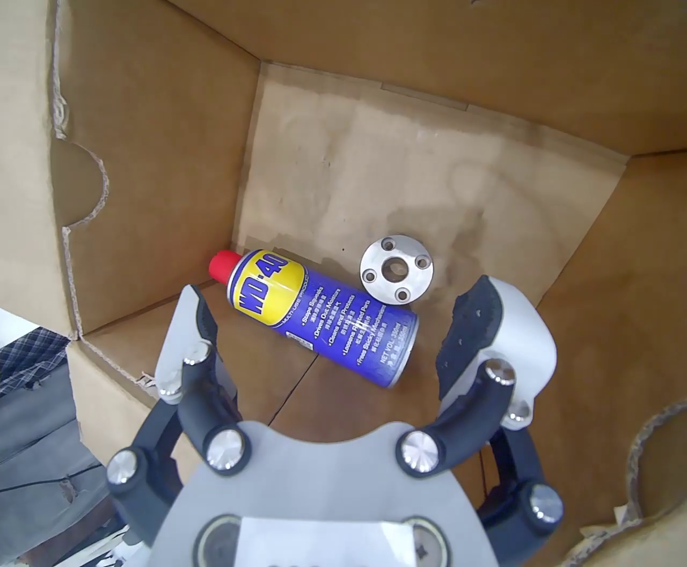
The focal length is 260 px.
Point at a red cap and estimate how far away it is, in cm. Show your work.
Pixel: (225, 260)
Opposite edges: (215, 279), (230, 251)
Size in pixels = sqrt((230 - 215)^2 + (279 - 251)^2) = 32 px
Actual size ≈ 3.0 cm
Distance = focal length * actual size / size in pixels = 260 * 3.0 / 32 = 24.4 cm
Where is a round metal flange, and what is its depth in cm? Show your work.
Pixel: (397, 268)
Opposite edges: (360, 269), (433, 269)
Size in pixels = 433 - 360 = 73 px
Actual size ≈ 5.5 cm
Distance = focal length * actual size / size in pixels = 260 * 5.5 / 73 = 19.6 cm
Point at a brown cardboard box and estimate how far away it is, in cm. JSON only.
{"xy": [158, 142], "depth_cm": 16.8}
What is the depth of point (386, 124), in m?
0.194
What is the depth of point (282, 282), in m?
0.207
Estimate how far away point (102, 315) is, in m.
0.179
